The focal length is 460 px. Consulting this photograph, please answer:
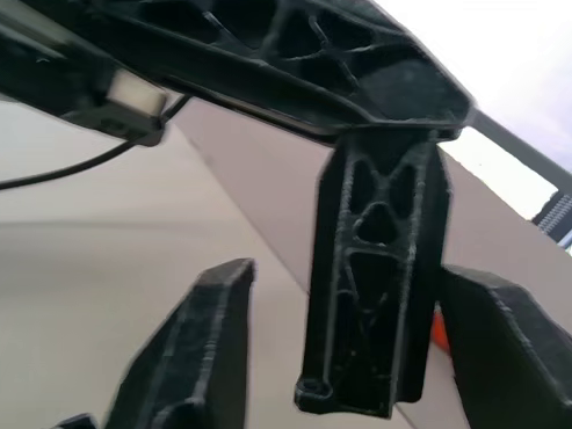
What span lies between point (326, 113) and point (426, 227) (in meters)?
0.03

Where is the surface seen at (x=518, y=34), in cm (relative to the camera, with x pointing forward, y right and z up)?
(75.0, 39.3, 30.6)

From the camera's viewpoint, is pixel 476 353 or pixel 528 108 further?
pixel 528 108

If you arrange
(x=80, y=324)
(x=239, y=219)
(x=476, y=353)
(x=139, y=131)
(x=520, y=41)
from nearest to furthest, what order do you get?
(x=476, y=353) < (x=139, y=131) < (x=80, y=324) < (x=239, y=219) < (x=520, y=41)

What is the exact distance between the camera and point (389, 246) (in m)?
0.09

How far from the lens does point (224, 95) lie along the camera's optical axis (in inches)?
3.52

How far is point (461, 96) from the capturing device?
0.08m

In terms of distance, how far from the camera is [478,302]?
0.248 feet

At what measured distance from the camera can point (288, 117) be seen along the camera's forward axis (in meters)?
0.09

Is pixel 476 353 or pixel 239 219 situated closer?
pixel 476 353

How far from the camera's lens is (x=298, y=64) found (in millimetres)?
83

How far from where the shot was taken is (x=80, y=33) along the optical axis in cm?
8.4

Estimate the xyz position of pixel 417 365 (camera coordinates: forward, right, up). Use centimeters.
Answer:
(9.2, 2.7, -3.1)

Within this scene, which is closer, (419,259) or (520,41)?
(419,259)

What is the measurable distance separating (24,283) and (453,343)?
0.27 meters

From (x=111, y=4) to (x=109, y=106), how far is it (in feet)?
0.08

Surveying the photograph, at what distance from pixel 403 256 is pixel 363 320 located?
1.5 cm

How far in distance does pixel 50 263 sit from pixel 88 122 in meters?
0.22

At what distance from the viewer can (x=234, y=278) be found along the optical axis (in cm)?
7.9

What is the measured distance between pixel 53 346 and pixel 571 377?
26.0 cm

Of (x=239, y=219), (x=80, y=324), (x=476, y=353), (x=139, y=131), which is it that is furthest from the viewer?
(x=239, y=219)

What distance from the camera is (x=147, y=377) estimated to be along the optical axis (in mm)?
61

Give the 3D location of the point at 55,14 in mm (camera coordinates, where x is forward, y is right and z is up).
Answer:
(83, -41, 35)
